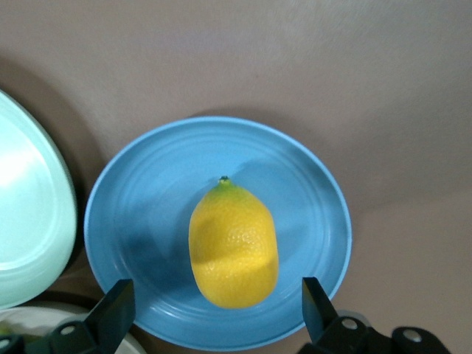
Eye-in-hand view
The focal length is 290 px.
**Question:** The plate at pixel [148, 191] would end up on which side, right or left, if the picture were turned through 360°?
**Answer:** left

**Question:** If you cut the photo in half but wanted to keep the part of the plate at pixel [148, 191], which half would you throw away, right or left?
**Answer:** right

